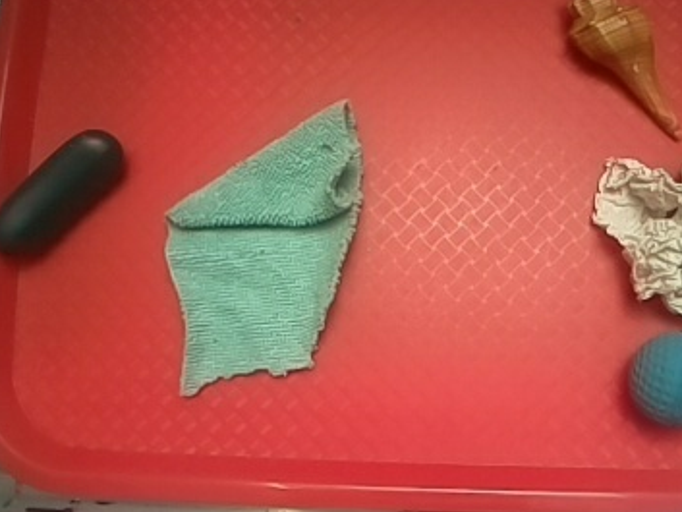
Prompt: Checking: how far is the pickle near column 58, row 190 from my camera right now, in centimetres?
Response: That's 30.6 cm.

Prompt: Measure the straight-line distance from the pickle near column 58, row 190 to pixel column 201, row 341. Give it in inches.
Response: I'd say 3.7 in.

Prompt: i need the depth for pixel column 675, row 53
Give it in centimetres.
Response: Roughly 29.7 cm from the viewpoint.

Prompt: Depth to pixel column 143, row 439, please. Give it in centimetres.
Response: Somewhere near 29.7 cm.

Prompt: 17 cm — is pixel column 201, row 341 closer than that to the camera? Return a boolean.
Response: false

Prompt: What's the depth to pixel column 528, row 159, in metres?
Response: Its depth is about 0.297 m.

